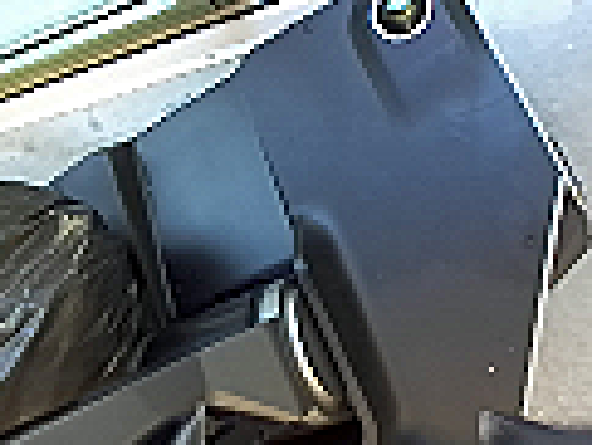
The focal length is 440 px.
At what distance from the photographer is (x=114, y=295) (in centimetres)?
38.4

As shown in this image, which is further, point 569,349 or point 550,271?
point 569,349

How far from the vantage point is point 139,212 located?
1.766 feet

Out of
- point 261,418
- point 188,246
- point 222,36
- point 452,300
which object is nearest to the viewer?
point 261,418

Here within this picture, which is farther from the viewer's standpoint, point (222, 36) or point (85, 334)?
point (222, 36)

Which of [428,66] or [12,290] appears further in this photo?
[428,66]

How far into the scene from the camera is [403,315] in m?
0.39

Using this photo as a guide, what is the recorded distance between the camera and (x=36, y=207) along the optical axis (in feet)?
1.23

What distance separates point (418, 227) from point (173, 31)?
609 millimetres

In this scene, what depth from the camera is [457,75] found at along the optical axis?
1.275 feet

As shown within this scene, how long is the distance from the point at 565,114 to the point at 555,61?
0.247 ft

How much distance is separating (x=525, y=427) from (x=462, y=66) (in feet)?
1.18

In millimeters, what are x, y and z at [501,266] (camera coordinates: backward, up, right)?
(-366, -36, 169)

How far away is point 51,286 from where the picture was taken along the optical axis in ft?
1.14

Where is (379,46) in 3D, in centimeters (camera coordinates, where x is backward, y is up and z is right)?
(-41.3, 16.5, 7.7)

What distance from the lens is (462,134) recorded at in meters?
0.39

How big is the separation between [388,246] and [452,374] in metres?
0.12

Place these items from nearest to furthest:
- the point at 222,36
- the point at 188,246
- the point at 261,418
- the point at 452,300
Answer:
1. the point at 261,418
2. the point at 452,300
3. the point at 188,246
4. the point at 222,36

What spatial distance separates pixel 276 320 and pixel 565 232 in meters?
0.24

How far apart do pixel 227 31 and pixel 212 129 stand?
1.021ft

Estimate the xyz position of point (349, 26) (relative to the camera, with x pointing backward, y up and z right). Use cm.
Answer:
(-42.4, 18.9, 5.1)

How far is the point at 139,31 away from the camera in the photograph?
0.79m

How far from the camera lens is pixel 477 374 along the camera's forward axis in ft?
1.19
